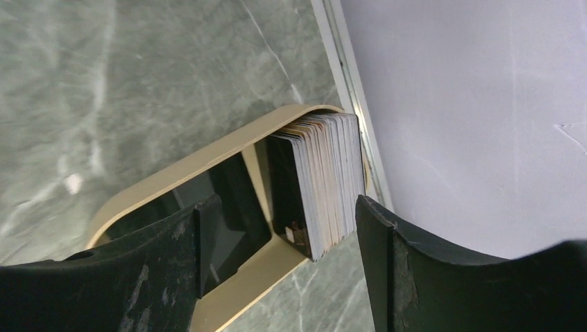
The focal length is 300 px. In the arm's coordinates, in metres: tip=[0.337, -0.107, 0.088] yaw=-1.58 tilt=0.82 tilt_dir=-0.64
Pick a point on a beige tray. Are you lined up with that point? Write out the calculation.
Beige tray: at (275, 259)
Where the gripper would land if lowered straight down: (233, 169)
Gap right in the picture ≈ 0.022 m
Gap up in the picture ≈ -0.067 m
Picture right, in the arm's axes = (cos(yaw), sin(yaw)) = (cos(-1.58), sin(-1.58)) = (-0.009, -1.000)
Picture up, in the arm's axes = (-sin(yaw), cos(yaw)) = (1.000, -0.009)
Move = gap right × picture right + gap up × picture up = 0.022 × (-0.009, -1.000) + (-0.067) × (1.000, -0.009) = (-0.067, -0.021) m
Goal = tip + move = (0.337, -0.107) + (-0.067, -0.021) = (0.270, -0.128) m
Distance to move = √((-0.067)² + (-0.021)²) = 0.070 m
Lined up (within 0.02 m)? 0.070 ≥ 0.02, so no
